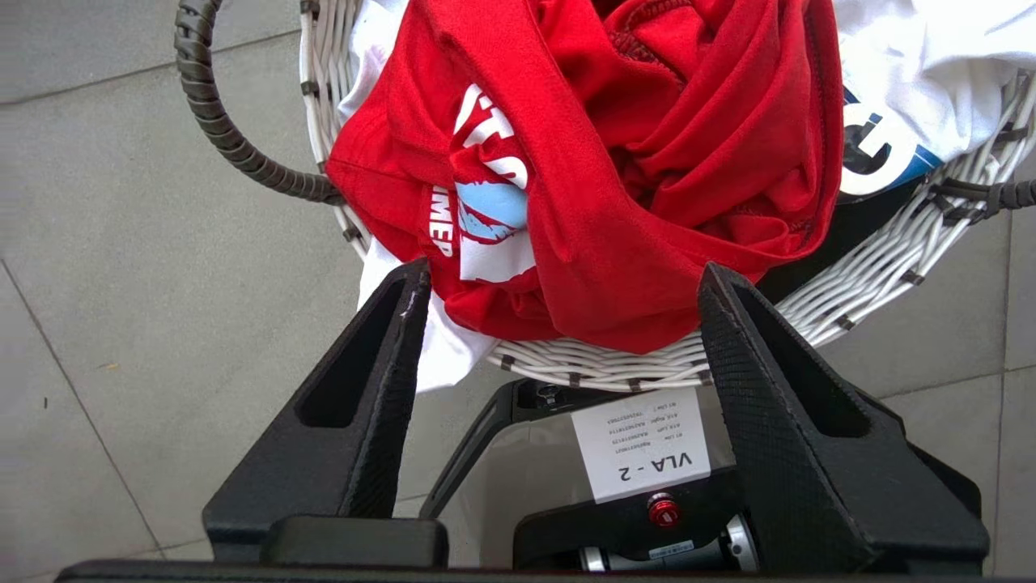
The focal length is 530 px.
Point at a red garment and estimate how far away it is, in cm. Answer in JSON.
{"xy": [660, 110], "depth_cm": 20.4}
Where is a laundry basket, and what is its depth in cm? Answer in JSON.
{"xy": [961, 195], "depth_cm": 28.9}
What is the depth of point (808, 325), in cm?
32.2
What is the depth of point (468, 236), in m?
0.21
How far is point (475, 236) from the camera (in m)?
0.21
